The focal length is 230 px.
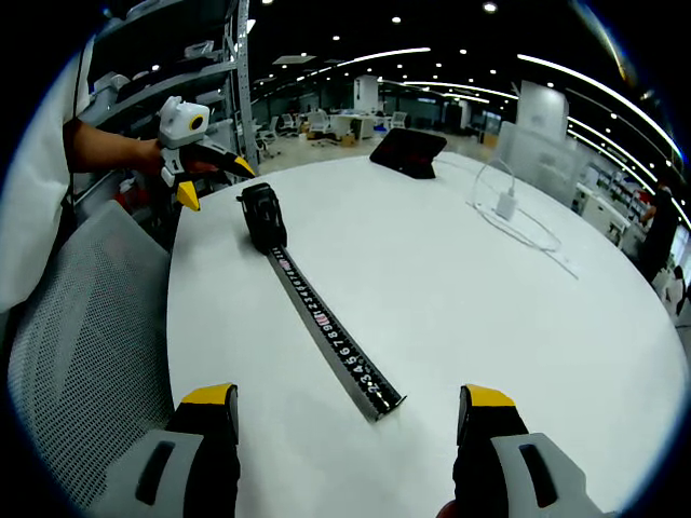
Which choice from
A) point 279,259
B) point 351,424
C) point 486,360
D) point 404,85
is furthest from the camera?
point 404,85

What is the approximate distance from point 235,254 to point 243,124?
0.874m

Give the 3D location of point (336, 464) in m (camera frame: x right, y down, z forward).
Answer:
(-0.008, 0.136, 0.121)

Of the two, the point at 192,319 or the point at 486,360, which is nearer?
the point at 486,360

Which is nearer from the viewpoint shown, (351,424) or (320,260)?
(351,424)

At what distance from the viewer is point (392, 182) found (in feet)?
1.642

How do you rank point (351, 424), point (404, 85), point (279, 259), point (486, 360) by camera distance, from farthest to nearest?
1. point (404, 85)
2. point (279, 259)
3. point (486, 360)
4. point (351, 424)

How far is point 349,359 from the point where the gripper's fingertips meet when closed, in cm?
5.1

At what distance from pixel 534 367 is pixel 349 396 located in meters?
0.194

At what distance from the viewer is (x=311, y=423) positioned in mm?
146

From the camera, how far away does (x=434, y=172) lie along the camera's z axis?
59.6cm

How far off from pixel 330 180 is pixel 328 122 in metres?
4.224

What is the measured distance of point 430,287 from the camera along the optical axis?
0.251 meters

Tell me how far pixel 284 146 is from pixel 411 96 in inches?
137.66

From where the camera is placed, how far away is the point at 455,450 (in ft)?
0.402

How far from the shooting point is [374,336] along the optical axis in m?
0.206

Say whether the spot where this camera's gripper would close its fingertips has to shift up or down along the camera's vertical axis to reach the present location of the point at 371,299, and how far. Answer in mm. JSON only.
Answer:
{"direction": "up", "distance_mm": 35}

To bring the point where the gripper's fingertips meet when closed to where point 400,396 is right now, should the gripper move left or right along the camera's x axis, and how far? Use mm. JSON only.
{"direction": "right", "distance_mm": 34}

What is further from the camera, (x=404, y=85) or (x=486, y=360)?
(x=404, y=85)

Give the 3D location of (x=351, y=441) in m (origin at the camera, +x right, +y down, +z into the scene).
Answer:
(0.002, 0.123, 0.135)

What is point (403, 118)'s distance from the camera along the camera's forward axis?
4.180 meters

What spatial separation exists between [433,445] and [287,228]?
0.339 metres

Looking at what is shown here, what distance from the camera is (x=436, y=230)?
0.345 m

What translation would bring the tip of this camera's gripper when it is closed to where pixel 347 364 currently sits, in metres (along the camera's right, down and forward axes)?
(-0.005, 0.010, 0.047)

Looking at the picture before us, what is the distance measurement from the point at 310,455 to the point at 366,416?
0.176ft

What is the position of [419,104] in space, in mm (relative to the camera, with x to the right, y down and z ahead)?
(1792, -4288, 4362)

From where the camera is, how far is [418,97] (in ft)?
14.040
